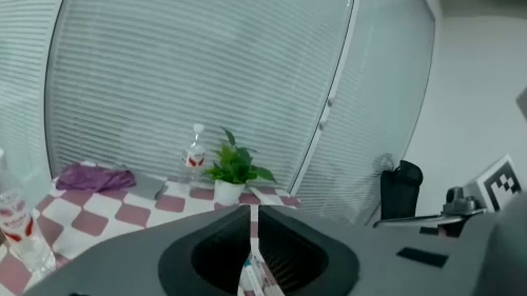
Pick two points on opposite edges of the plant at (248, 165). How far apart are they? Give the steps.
Actual span ~ 18.8 cm
Edge pixels: (217, 153), (272, 174)
Span in pixels = sqrt((272 - 217)**2 + (174 - 153)**2) = 59 px
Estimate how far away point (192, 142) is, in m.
0.46
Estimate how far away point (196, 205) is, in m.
0.45
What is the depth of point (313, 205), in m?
0.85
